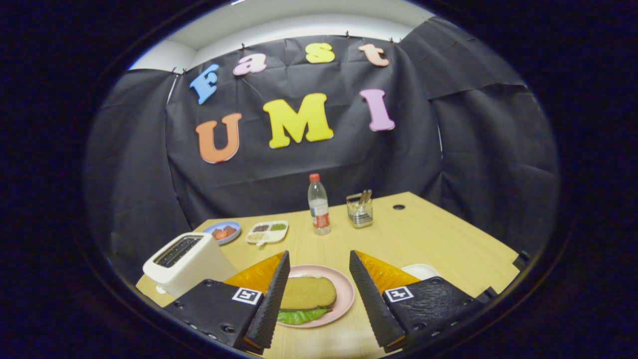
**Question:** Relative to the camera, is the red-capped bottle seen at (318, 205) farther off than the pink plate seen at (345, 294)?
1) Yes
2) No
**Answer:** 1

**Question:** Measure the pink plate seen at (345, 294) to the red-capped bottle seen at (318, 205), straight line.
1) 12.7 inches
2) 43.8 inches
3) 6.8 inches
4) 23.6 inches
**Answer:** 1

**Question:** Based on this photo, what's the distance between the spot at pixel (422, 270) and the spot at pixel (232, 288)?
1) 14.6 inches
2) 21.6 inches
**Answer:** 1

